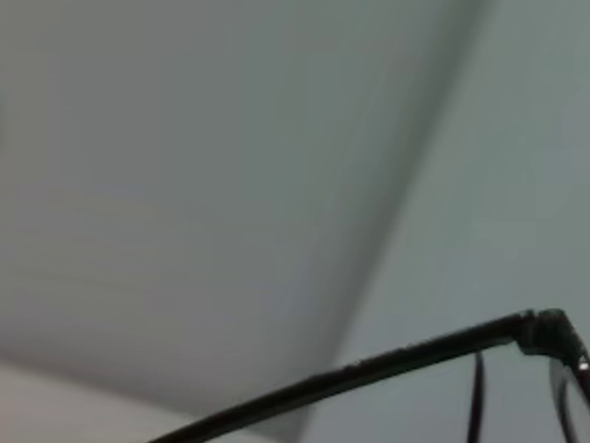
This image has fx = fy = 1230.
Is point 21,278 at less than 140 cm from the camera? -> yes
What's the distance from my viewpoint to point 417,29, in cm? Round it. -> 82 cm
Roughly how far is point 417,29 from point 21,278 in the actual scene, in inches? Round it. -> 12 in
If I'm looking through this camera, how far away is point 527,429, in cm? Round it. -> 65 cm
